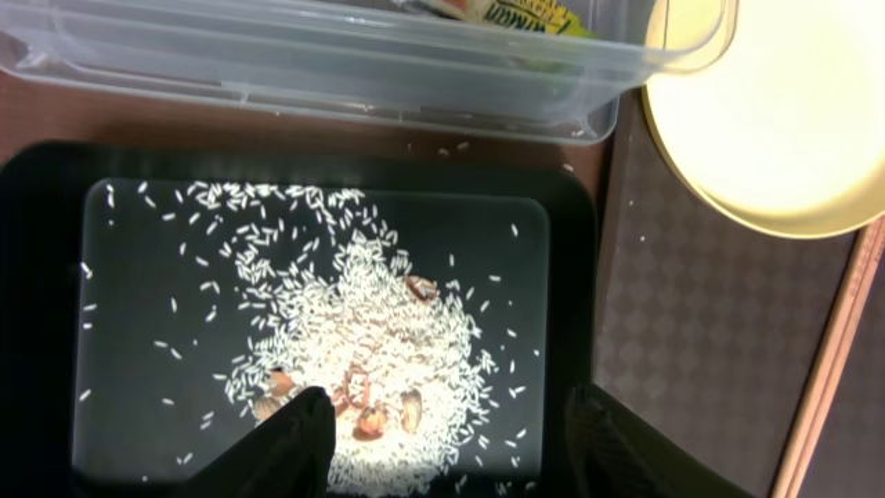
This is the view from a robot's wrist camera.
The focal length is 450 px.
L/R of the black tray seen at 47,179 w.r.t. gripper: Left
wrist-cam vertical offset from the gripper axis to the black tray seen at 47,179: 0.4 in up
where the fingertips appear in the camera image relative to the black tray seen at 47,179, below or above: Below
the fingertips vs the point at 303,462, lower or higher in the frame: Higher
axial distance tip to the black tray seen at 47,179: 5.1 in
